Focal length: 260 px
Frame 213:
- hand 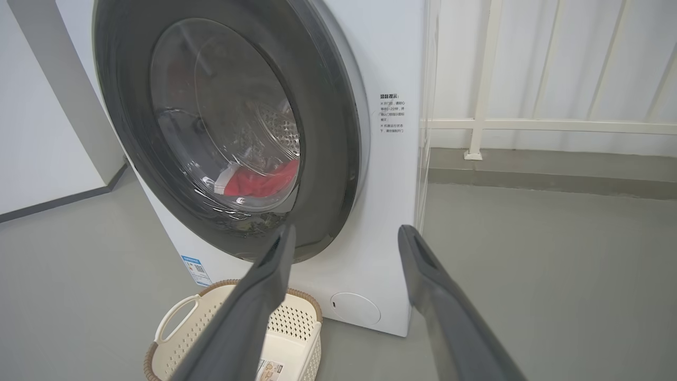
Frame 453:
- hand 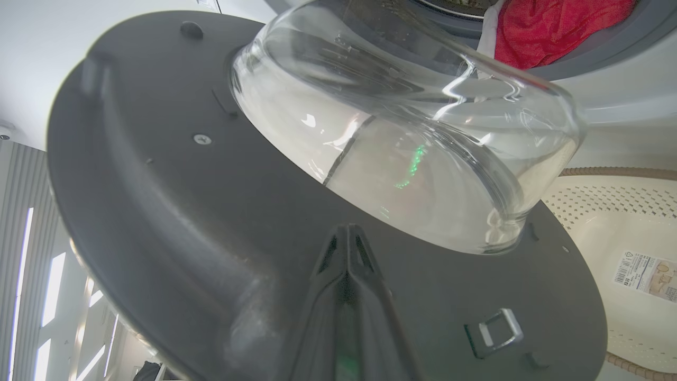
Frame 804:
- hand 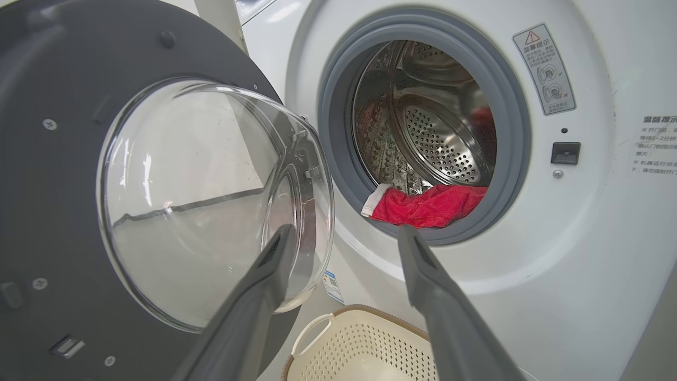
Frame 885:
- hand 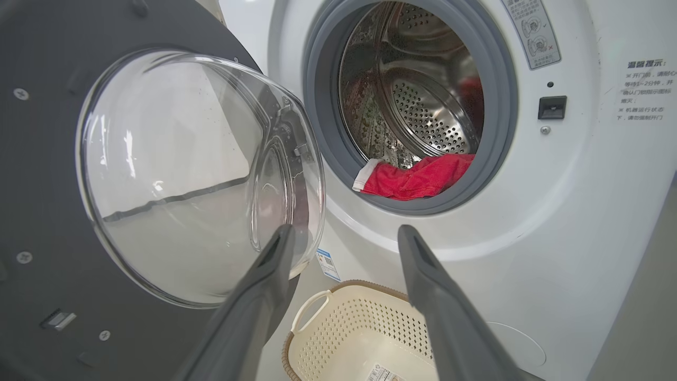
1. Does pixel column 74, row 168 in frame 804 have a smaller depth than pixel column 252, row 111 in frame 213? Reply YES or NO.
YES.
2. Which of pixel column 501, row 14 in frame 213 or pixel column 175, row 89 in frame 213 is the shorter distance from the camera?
Pixel column 175, row 89 in frame 213.
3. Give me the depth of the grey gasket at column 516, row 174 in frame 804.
Approx. 26.6 cm.
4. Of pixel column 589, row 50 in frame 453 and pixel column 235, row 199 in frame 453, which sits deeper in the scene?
Pixel column 589, row 50 in frame 453.
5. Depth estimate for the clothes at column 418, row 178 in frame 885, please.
Approx. 41.3 cm.
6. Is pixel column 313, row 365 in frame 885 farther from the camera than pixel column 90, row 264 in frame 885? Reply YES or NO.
YES.
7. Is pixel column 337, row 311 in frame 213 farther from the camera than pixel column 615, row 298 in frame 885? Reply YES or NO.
YES.
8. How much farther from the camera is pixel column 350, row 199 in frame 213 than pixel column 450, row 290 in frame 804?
24.8 cm.
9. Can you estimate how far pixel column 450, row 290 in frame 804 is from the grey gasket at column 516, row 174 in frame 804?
Approx. 25.7 cm.
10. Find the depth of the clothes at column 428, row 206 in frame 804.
Approx. 41.1 cm.
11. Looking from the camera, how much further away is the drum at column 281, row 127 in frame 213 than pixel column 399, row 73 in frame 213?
Approx. 13.5 cm.
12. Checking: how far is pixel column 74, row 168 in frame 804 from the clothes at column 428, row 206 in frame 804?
Approx. 40.5 cm.
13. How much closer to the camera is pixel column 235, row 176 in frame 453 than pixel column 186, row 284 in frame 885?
9.7 cm.
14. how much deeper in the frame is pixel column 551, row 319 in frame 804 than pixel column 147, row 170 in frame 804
Approx. 8.9 cm.
